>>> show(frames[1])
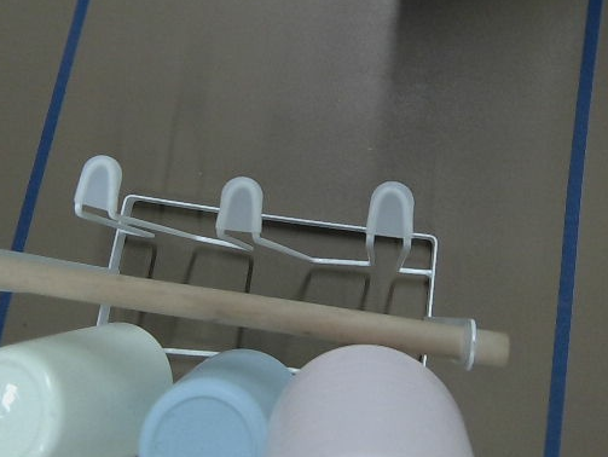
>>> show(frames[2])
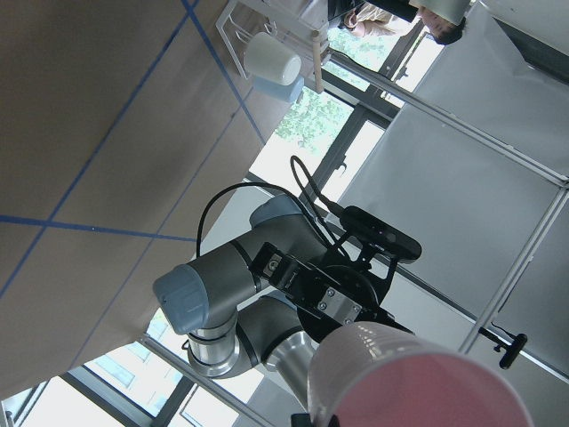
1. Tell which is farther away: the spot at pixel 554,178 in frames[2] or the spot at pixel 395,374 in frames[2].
The spot at pixel 554,178 in frames[2]
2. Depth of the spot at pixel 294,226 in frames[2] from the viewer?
515mm
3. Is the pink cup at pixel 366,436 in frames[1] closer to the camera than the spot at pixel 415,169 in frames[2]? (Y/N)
Y
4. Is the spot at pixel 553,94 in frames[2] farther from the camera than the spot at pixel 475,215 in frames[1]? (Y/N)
Y
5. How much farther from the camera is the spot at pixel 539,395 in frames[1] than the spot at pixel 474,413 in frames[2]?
187mm
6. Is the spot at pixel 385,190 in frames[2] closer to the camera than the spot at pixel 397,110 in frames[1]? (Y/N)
N
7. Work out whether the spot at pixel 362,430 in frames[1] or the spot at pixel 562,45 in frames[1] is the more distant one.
The spot at pixel 562,45 in frames[1]
